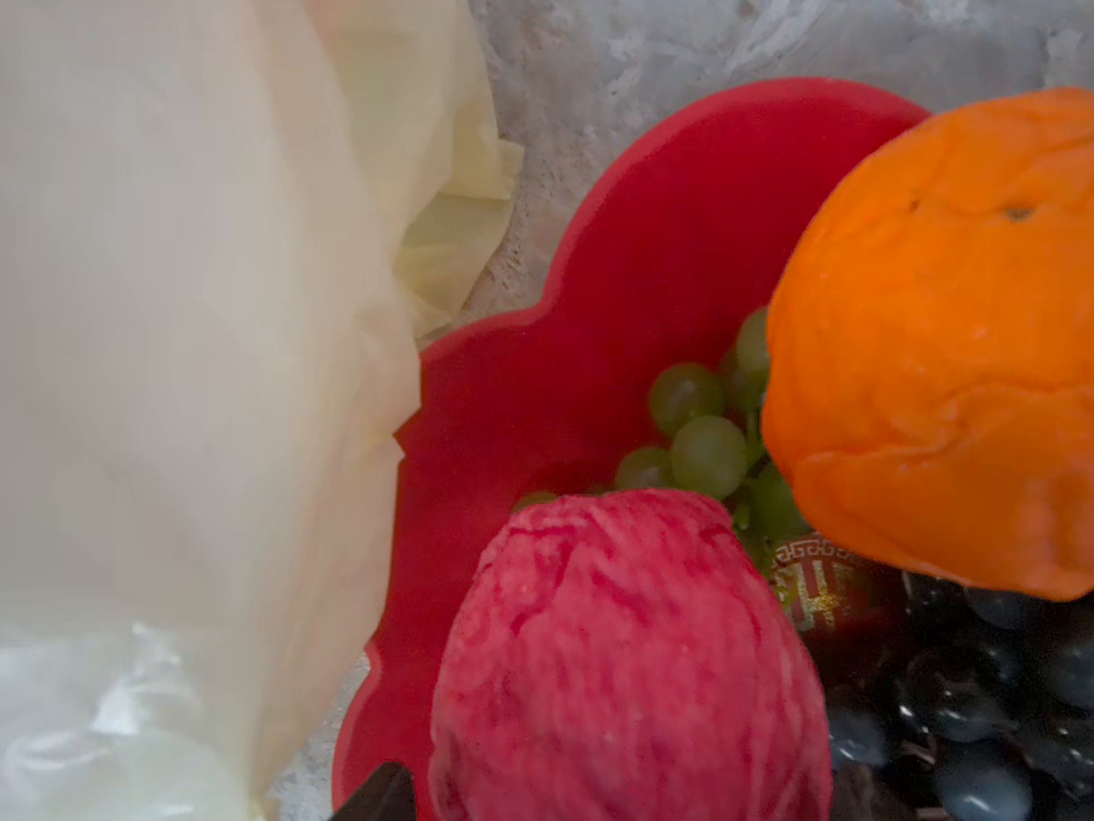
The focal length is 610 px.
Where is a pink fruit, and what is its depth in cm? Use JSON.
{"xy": [633, 712], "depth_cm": 8.7}
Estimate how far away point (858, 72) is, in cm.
15.9
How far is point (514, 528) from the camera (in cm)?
10.6
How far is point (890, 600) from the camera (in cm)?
15.2
